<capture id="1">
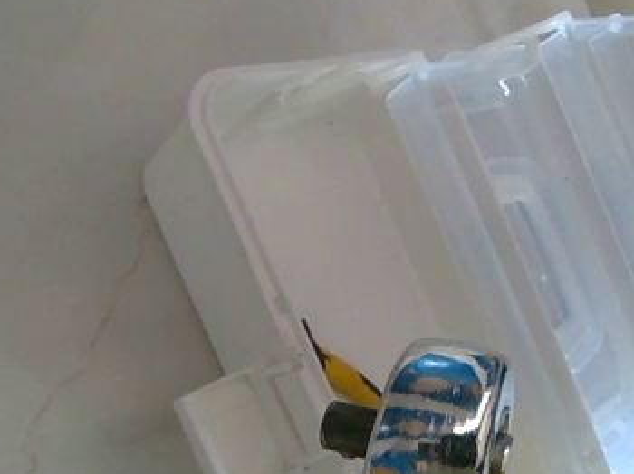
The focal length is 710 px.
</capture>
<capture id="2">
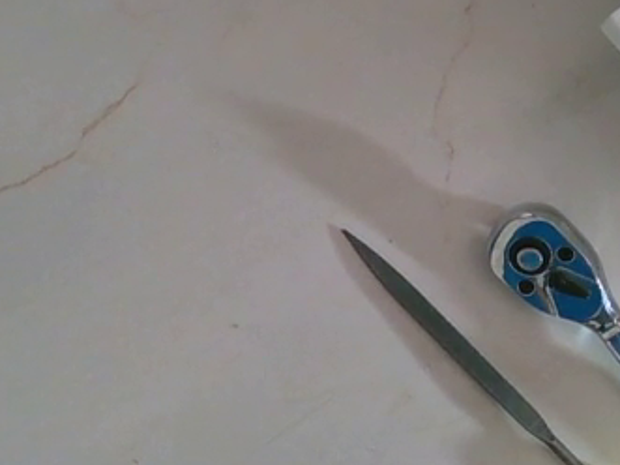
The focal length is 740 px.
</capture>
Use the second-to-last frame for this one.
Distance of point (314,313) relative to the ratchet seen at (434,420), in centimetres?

Around 28.1 centimetres

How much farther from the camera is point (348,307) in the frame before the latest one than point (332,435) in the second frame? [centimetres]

14.1 centimetres

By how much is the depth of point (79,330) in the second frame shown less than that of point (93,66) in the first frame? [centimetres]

10.0 centimetres

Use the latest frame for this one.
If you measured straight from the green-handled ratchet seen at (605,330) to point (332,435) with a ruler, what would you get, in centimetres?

Around 9.2 centimetres

